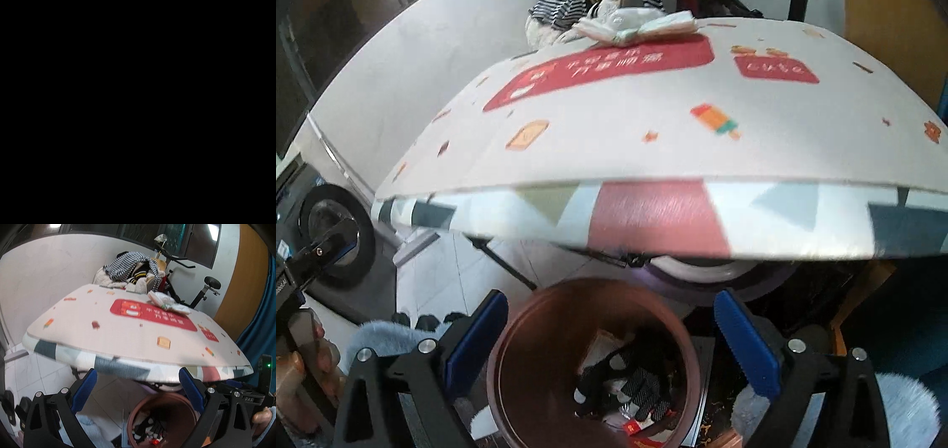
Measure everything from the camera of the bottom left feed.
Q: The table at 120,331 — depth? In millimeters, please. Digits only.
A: 292
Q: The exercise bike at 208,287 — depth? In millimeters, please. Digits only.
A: 847
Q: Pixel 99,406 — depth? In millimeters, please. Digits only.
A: 512
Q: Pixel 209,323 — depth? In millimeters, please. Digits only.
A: 540
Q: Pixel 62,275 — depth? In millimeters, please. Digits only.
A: 671
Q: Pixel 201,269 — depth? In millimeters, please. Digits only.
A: 980
